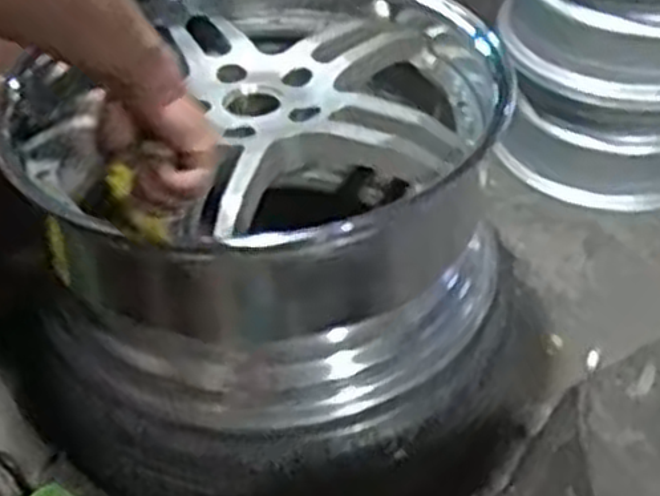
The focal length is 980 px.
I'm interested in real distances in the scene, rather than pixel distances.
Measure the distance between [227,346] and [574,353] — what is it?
0.45 metres

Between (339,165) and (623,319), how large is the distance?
39.1cm

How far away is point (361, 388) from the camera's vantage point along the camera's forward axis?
903 mm

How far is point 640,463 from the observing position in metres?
1.03

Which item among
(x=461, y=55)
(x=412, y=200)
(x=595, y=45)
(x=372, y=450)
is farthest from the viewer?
(x=595, y=45)

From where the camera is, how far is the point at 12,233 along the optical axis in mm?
1177

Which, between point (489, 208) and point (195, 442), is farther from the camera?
point (489, 208)

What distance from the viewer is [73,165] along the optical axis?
3.166 ft

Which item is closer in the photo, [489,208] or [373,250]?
[373,250]

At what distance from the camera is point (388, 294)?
2.847 feet

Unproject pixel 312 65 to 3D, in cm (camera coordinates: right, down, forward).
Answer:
(-1.7, -18.6, 100.2)

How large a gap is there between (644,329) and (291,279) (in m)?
0.51

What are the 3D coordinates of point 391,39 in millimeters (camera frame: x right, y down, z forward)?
(63, -214, 1007)

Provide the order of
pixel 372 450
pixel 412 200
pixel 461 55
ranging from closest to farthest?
pixel 412 200 → pixel 372 450 → pixel 461 55

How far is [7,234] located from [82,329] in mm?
293

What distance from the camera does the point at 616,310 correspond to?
1.20m

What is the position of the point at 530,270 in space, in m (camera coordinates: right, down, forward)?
(0.255, 0.029, 1.242)

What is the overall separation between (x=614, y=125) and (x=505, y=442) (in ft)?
1.68

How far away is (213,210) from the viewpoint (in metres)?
0.82

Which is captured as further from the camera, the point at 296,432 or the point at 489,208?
the point at 489,208

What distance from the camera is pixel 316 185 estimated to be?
118.2cm

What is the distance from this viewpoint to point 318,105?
942 mm

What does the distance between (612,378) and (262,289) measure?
0.46 meters
